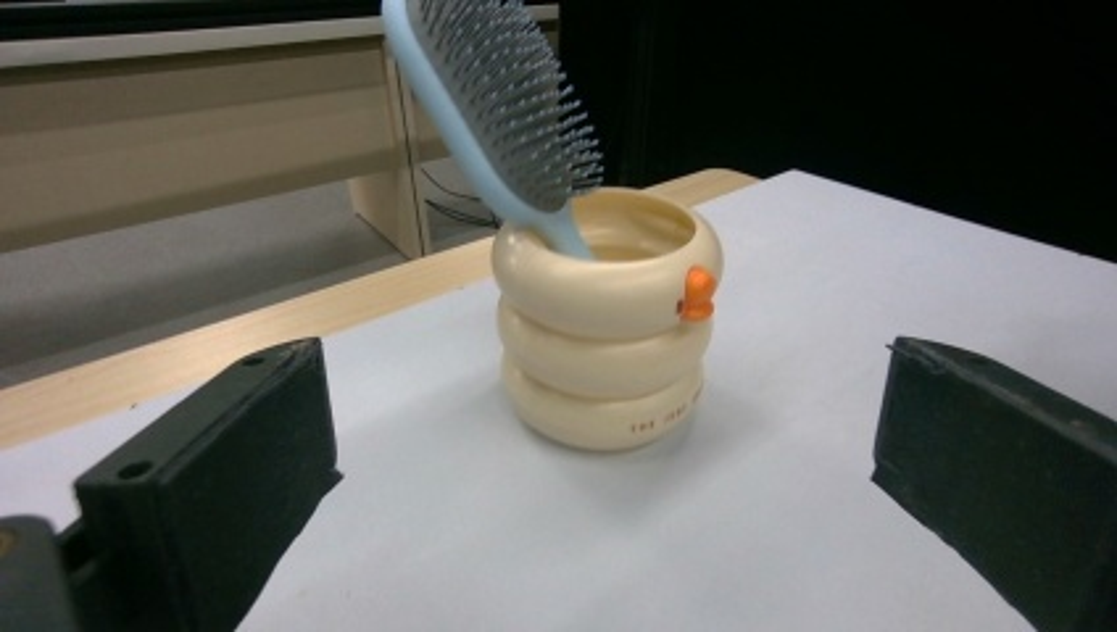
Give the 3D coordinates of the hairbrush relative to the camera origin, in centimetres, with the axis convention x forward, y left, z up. (21.8, 2.2, 8.3)
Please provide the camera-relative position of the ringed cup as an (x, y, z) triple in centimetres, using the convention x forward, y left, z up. (22.7, -1.9, -0.2)
